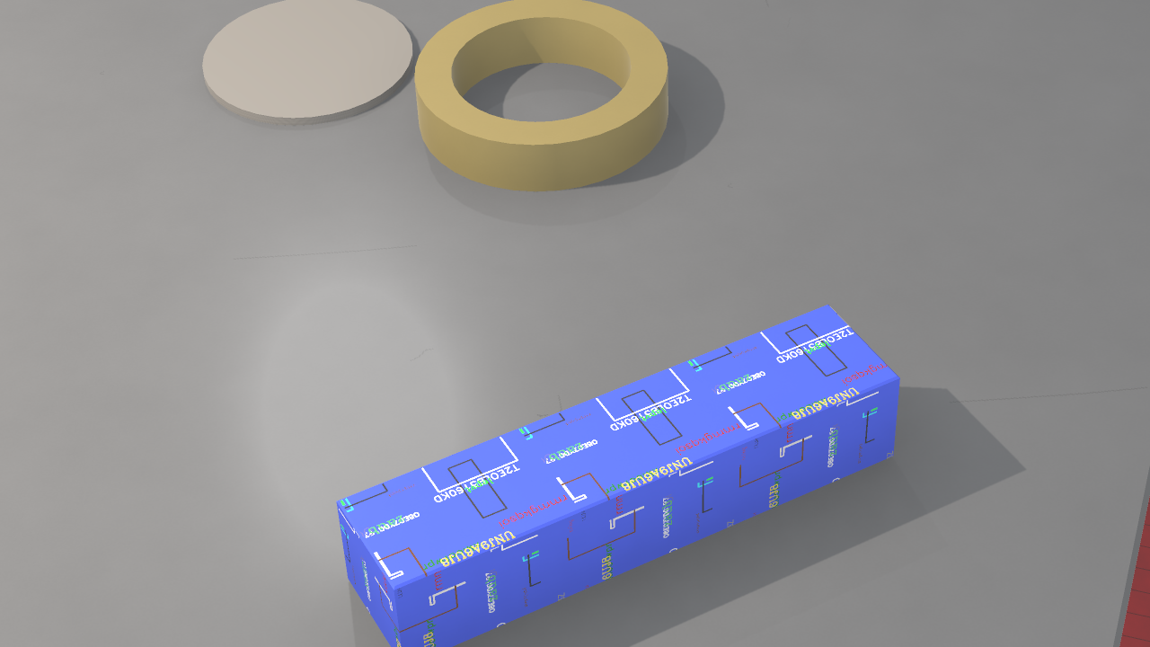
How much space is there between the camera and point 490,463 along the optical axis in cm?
74.6

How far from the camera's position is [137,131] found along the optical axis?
0.958 m

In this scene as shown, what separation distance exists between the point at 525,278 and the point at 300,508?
0.144 metres

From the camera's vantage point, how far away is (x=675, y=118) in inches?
37.49

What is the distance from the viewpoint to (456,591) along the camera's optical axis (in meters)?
0.722

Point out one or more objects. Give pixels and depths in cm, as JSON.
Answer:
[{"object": "coaster", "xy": [307, 61], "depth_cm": 98.5}]

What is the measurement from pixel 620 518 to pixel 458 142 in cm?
23.2

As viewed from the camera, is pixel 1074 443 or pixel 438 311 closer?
pixel 1074 443

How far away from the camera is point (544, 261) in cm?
88.4

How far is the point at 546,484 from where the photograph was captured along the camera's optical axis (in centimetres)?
73.7

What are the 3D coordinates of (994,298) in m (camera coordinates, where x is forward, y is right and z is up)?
(0.859, 0.161, 0.009)

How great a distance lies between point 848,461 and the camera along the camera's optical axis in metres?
0.785

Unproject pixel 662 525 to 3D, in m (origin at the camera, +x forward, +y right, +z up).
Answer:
(0.754, 0.030, -0.068)

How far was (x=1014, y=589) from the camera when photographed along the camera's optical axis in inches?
29.48

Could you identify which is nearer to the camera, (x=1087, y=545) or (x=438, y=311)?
(x=1087, y=545)

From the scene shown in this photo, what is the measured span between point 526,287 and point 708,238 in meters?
0.077

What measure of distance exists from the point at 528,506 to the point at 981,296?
0.226 m

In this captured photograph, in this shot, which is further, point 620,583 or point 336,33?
point 336,33
